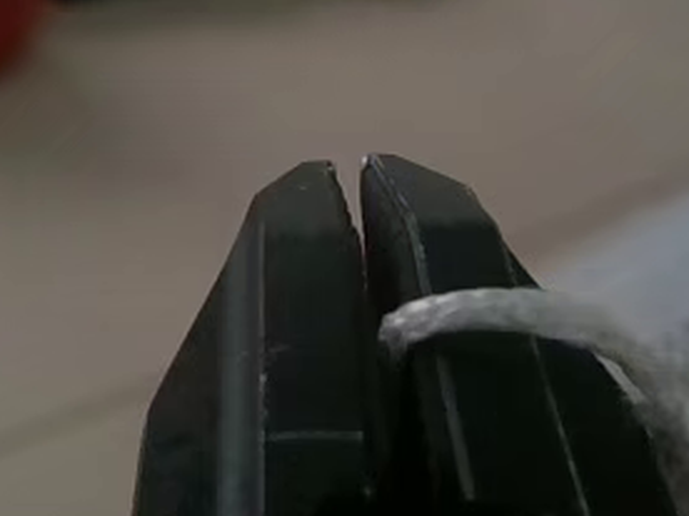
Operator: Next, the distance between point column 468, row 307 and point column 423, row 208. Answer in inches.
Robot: 0.5 in
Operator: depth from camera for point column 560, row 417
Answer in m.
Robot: 0.064 m
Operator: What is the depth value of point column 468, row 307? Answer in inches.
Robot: 2.7 in
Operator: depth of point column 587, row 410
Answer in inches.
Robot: 2.6 in
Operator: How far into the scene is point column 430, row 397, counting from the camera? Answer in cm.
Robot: 6.4 cm
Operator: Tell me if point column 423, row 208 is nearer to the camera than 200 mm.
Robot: yes
